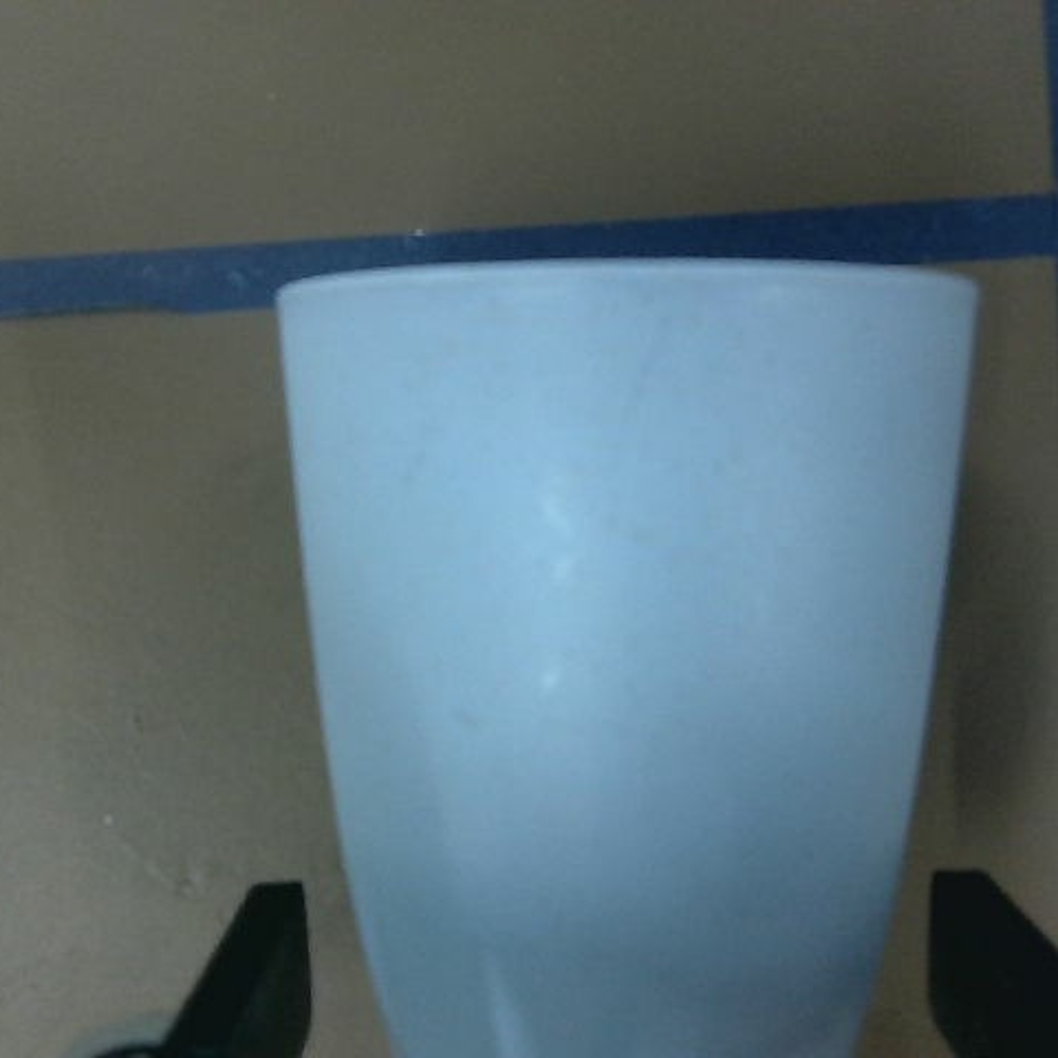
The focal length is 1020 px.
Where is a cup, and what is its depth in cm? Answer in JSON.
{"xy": [627, 505], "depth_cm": 9.5}
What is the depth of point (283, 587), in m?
0.161
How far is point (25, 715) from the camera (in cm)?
15.9
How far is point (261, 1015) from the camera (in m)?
0.122
